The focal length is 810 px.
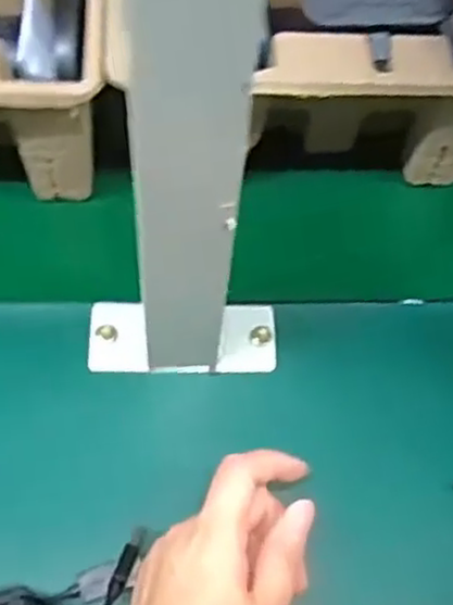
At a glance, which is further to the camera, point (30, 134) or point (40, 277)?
point (40, 277)

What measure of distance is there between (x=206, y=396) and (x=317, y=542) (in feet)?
0.343

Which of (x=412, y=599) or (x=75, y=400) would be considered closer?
(x=412, y=599)

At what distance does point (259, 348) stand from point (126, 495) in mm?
112

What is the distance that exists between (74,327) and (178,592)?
0.185 m

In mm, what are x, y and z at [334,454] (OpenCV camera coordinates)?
(61, 87, 457)

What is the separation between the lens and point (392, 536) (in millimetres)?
422

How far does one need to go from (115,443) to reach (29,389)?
57mm

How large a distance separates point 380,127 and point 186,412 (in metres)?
0.218

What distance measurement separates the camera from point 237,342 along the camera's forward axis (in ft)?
1.444

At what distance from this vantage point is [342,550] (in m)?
0.424

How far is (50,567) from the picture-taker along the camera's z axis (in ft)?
1.391

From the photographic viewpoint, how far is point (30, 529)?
42.4 centimetres

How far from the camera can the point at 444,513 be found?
16.51 inches

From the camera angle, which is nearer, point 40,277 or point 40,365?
point 40,365

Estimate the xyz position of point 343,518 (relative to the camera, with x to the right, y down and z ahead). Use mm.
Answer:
(64, 117, 433)

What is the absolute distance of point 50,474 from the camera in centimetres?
43.7

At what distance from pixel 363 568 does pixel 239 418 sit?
110 mm

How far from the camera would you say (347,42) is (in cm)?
41.8

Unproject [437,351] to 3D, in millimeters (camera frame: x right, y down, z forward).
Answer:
(123, 29, 466)

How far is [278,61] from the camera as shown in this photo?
1.351ft

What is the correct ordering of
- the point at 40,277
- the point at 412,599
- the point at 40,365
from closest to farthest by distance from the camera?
1. the point at 412,599
2. the point at 40,365
3. the point at 40,277

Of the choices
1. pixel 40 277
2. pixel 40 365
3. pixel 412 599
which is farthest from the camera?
pixel 40 277
